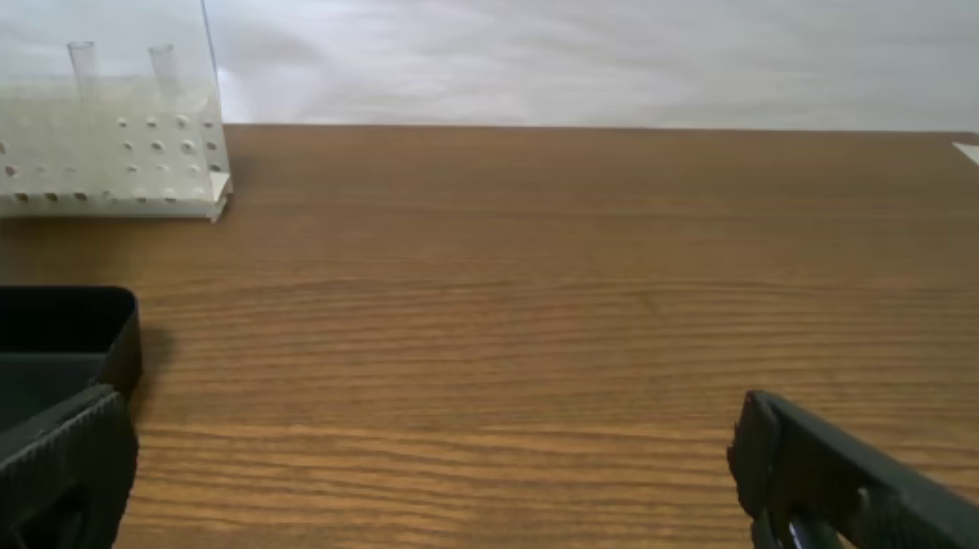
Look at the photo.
Prompt: Along the approach vector, what's the offset from the TCP to the white perforated rack located at column 93, row 159?
Response: 0.317 m from the fingertips.

Prompt: For the next grasp on the white perforated rack located at column 93, row 159, shift left or shift right?
Response: My answer: left.

